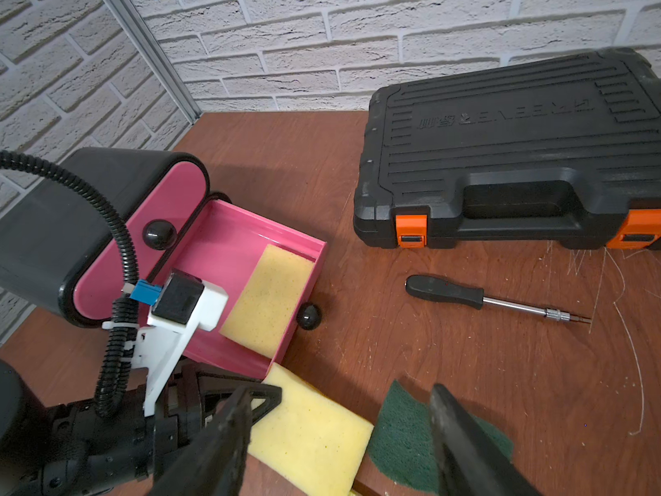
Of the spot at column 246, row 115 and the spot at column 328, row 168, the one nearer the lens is the spot at column 328, row 168.
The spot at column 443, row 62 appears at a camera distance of 46.0 cm.
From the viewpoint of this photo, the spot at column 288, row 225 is 46.2 cm away.
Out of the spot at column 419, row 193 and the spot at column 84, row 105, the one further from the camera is the spot at column 84, row 105.
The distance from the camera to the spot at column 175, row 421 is 20.8 cm.
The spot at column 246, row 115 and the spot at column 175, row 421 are 66.4 cm apart.
